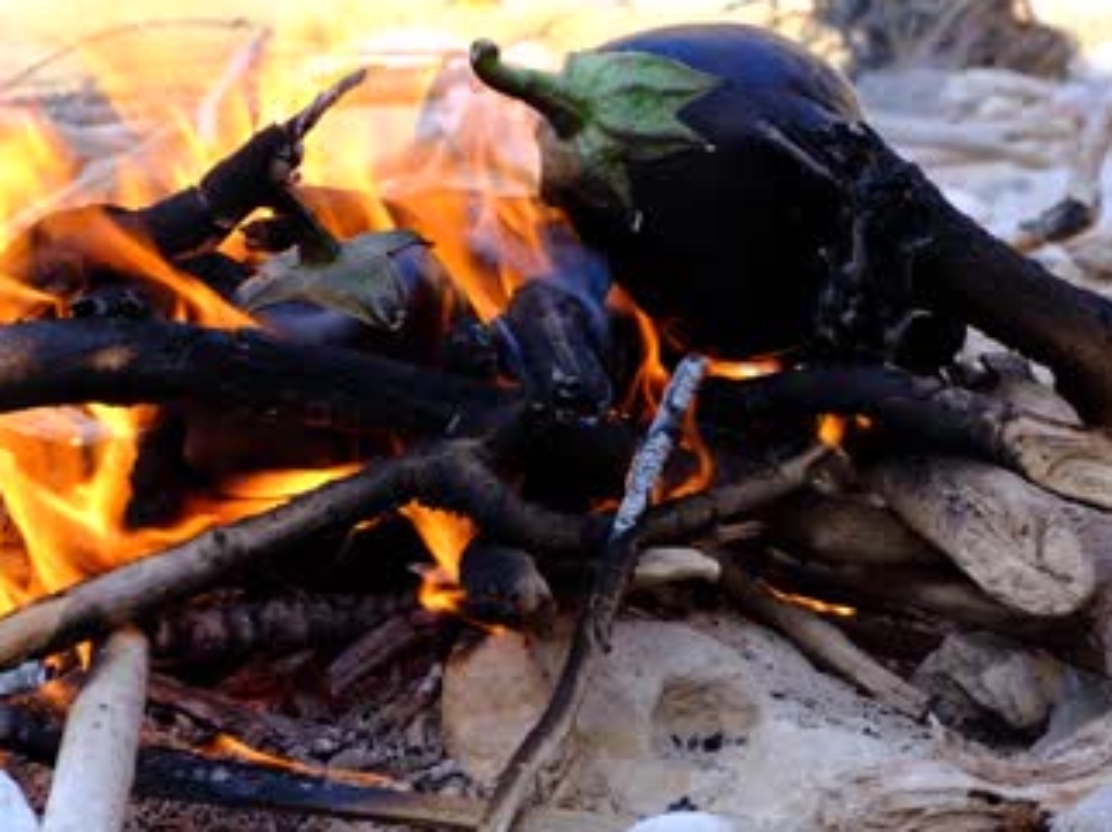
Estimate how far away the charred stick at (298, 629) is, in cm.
223.4
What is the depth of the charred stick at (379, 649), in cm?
227.5
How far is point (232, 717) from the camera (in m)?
2.18
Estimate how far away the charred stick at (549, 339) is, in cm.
235.2
